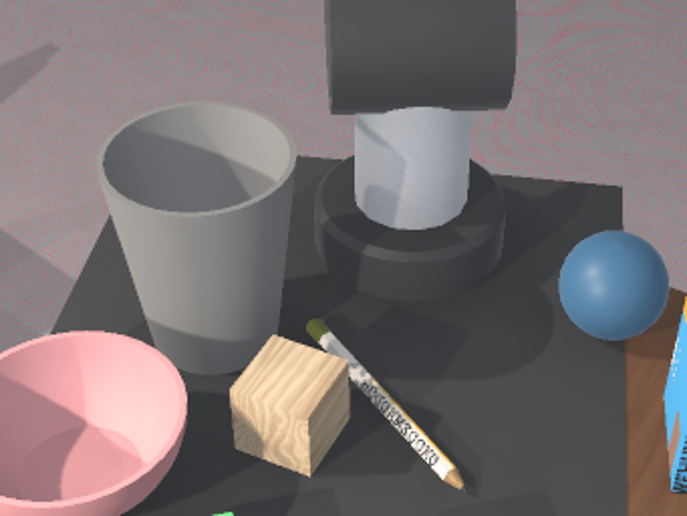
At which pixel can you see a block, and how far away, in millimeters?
(291, 404), 554 millimeters

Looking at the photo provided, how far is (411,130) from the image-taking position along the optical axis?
614mm

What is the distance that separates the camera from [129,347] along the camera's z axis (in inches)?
22.88

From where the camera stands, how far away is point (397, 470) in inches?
22.62

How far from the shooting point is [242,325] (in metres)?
0.603

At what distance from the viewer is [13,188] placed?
223.2 centimetres
